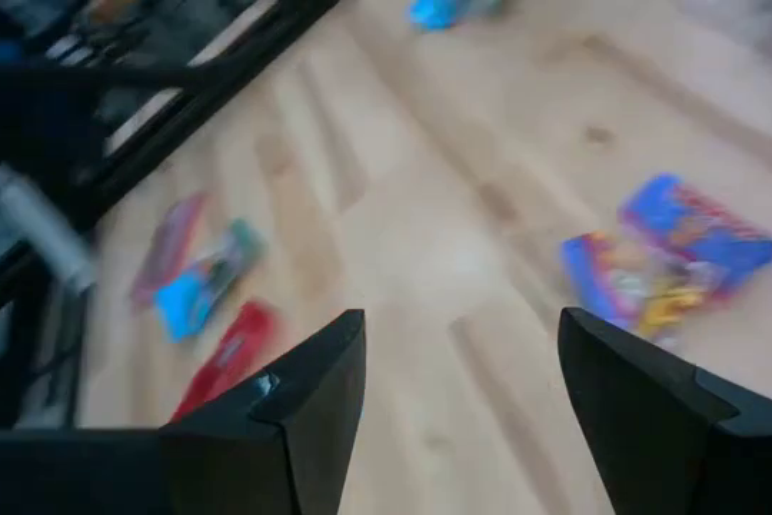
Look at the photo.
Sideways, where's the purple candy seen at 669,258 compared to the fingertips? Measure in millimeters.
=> 94 millimeters right.
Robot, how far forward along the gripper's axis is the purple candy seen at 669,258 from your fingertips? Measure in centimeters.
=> 9.4 centimeters.
